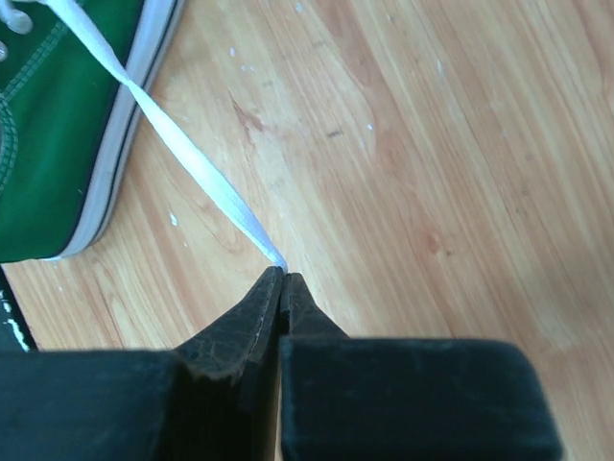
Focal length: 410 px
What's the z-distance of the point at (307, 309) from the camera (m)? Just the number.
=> 0.10
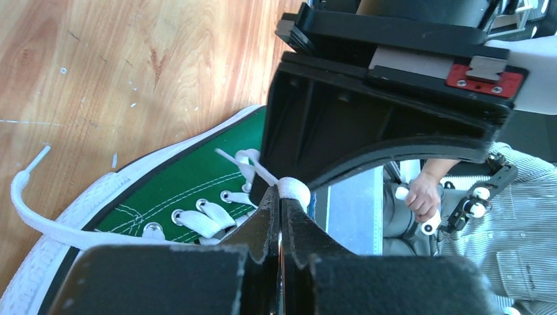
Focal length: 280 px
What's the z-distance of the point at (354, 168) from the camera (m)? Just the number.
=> 0.14
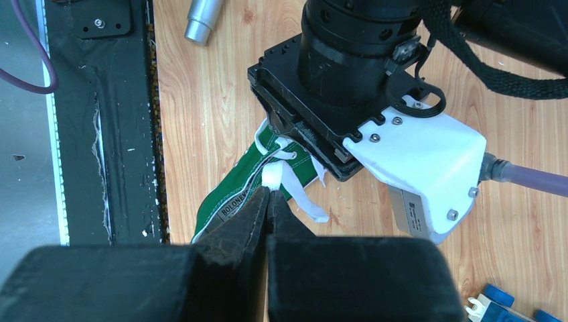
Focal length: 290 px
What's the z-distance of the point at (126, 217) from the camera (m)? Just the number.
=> 0.36
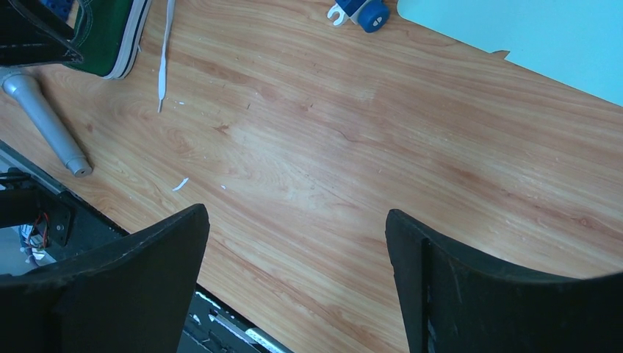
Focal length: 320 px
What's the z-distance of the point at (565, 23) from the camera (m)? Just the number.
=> 0.24
